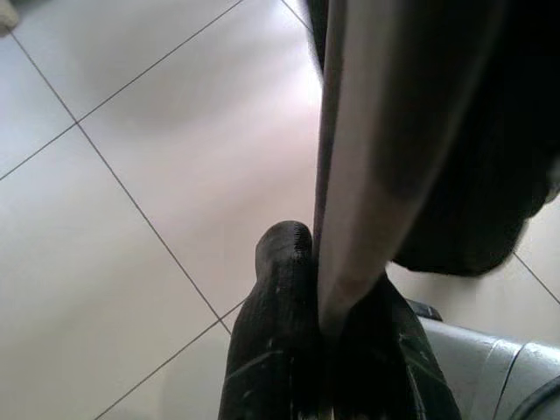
Which one's nearer, point column 48, row 71 or point column 490, row 359? -> point column 490, row 359
the camera and point column 417, row 109 less than 0.02 m apart? -> no
is the camera less than 0.09 m away from point column 325, row 306 -> yes
So how far away from us is point column 472, row 302 in this picture (metres)? Digits only. -> 0.727
What depth does the camera see point column 298, row 261 at (metres)? Digits only. -> 0.074
need distance point column 218, row 289 to point column 472, row 302
Measure in metres. Digits only. -> 0.531
